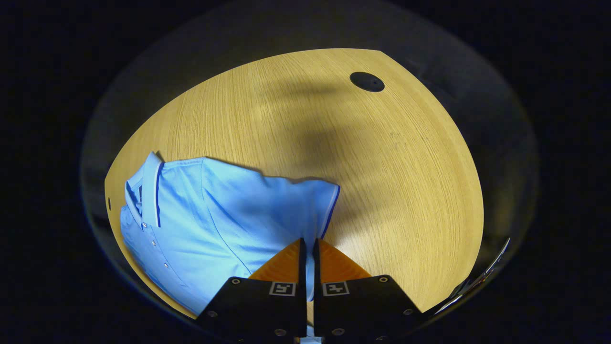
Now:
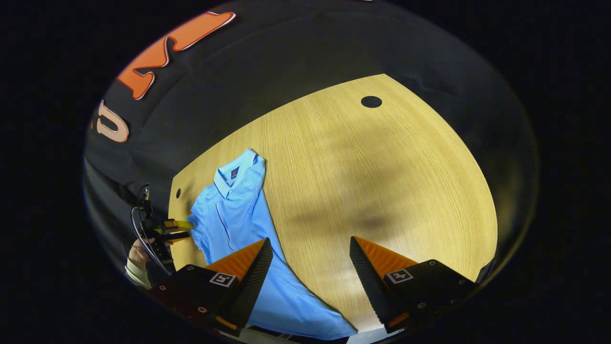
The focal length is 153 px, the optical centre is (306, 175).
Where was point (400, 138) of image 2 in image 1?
[416, 159]
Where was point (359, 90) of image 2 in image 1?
[346, 61]
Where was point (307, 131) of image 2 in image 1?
[243, 121]
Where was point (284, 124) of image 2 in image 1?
[207, 106]
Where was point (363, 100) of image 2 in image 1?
[353, 76]
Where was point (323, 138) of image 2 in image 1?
[273, 141]
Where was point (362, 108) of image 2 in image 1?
[352, 87]
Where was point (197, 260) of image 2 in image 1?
out of view
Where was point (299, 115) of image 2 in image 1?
[235, 89]
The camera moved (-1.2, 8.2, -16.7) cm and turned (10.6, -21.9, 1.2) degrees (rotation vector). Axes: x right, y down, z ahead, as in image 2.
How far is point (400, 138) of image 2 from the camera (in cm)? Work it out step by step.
Match in image 1: (416, 159)
Lens distortion: too large to triangulate
Depth ≈ 25.8 cm
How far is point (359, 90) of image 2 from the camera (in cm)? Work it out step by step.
Match in image 1: (346, 61)
Lens distortion: too large to triangulate
Depth ≈ 35.7 cm
